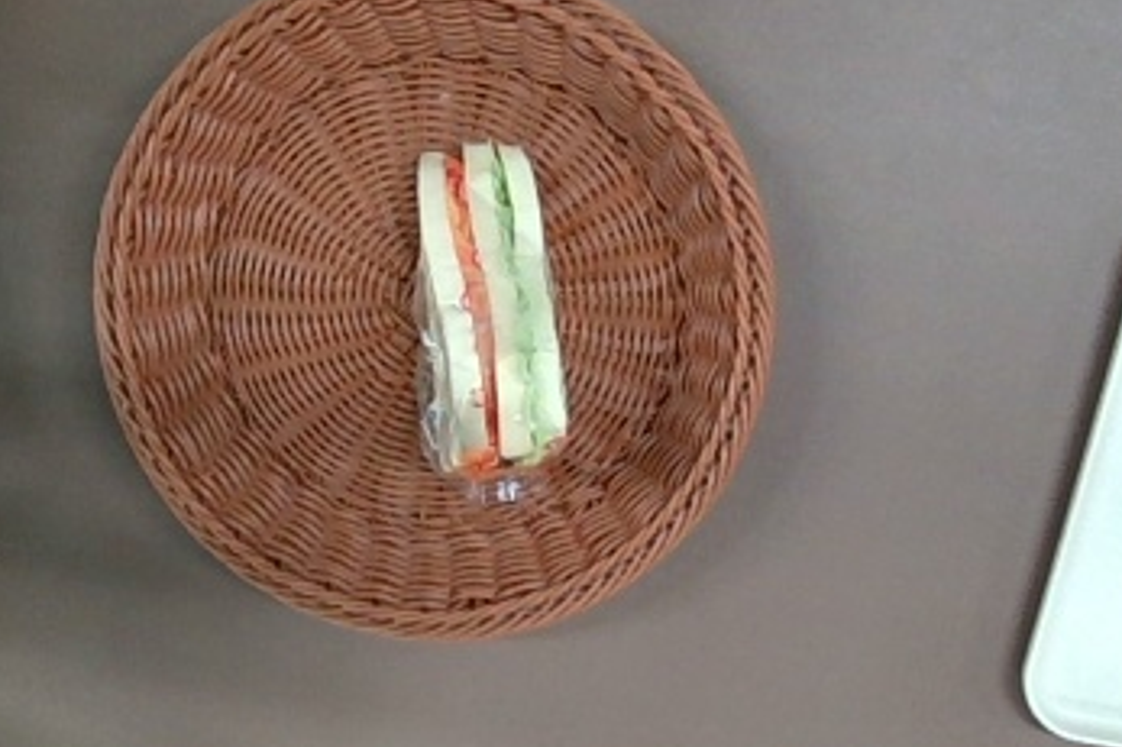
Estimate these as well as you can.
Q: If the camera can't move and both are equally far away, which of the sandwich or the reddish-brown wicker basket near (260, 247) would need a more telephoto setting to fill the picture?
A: the sandwich
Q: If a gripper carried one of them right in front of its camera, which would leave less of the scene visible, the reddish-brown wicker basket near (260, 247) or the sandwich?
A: the reddish-brown wicker basket
